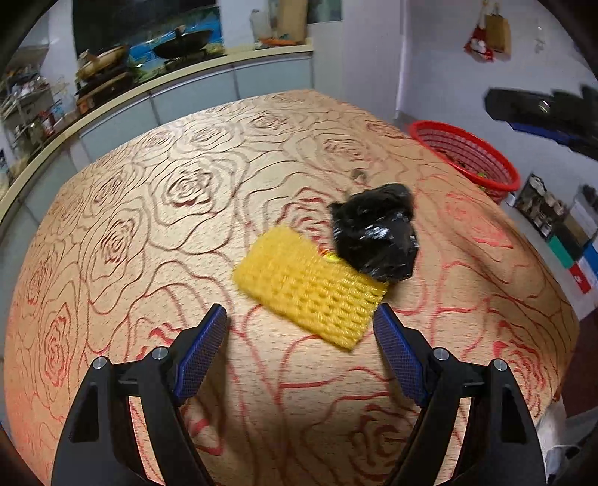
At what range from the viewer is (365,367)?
10.3 centimetres

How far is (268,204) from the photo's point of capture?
0.184 m

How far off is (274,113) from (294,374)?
0.366 m

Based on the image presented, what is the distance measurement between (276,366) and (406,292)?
3.40 inches

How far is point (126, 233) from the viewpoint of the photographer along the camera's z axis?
0.176 metres

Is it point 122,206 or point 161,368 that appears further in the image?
point 122,206

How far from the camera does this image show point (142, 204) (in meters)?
0.202

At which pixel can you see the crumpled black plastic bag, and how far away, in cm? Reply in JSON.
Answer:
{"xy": [376, 236], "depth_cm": 10.1}

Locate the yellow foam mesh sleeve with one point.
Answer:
(310,290)

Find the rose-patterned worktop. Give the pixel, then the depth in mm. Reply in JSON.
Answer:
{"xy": [150, 209], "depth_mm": 194}

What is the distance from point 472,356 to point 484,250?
0.296ft

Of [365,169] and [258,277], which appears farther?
[365,169]

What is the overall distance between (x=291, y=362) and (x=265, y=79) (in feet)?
3.588

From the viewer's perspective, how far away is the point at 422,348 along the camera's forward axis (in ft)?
0.244

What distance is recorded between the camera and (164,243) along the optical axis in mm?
164

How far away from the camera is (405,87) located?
1739 mm

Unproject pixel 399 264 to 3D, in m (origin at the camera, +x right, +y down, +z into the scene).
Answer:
(0.048, 0.007, 0.101)

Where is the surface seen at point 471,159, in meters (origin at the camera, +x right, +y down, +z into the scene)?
(0.342, -0.175, 0.336)

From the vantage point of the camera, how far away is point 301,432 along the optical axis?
84 mm

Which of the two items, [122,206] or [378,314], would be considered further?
[122,206]
